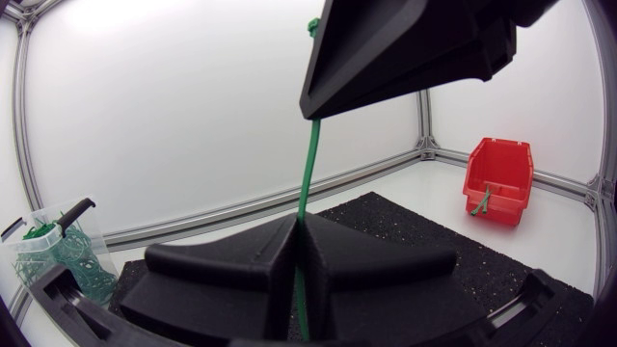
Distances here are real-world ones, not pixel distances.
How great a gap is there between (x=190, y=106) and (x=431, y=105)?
76.9 centimetres

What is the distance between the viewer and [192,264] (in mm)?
36

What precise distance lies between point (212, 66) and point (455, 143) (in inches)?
30.61

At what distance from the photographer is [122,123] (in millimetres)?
388

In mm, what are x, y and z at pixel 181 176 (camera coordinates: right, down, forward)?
(-281, 47, 467)

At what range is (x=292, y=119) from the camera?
1.801ft

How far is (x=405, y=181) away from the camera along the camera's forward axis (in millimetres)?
574

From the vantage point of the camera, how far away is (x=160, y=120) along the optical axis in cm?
42.6

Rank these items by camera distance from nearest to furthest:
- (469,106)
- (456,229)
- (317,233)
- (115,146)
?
(317,233)
(456,229)
(115,146)
(469,106)

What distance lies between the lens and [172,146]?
448 mm

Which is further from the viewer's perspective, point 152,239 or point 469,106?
point 469,106

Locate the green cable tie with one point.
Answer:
[310, 164]

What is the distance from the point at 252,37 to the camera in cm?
46.9

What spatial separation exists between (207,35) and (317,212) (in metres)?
0.50

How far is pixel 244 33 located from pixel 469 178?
590mm

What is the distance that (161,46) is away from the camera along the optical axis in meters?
0.39

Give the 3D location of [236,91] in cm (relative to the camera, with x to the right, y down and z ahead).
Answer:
(-14.8, -15.6, 48.4)

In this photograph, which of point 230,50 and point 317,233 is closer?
point 317,233
